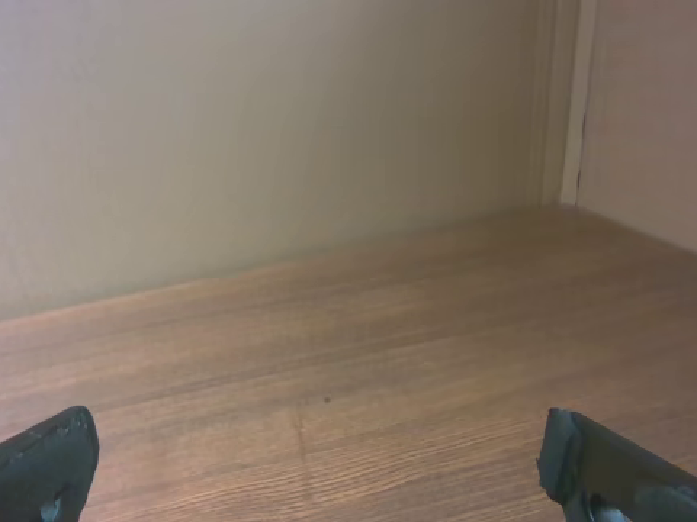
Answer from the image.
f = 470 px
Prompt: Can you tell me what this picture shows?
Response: An empty brown wood-grain surface meets pale upright panels at the back and right, with two dark gripper fingers showing at the bottom corners.

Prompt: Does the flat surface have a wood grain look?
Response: Yes, it does.

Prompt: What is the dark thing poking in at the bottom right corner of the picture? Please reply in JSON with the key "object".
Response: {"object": "gripper finger"}

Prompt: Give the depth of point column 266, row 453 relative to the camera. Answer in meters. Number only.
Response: 0.335

